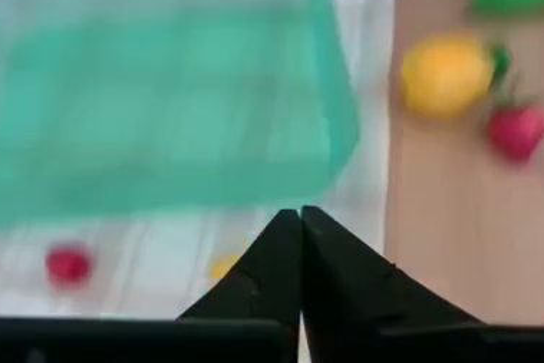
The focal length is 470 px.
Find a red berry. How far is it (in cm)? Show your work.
Pixel: (68, 260)
Edges: (46, 265), (92, 265)
Apparent span = 92 - 46 = 46 px
True span ≈ 2.5 cm
Distance from the camera = focal length * true span / apparent span = 470 * 2.5 / 46 = 25.5 cm
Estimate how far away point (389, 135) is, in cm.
29.4
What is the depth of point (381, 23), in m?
0.331
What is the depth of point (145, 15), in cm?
36.0
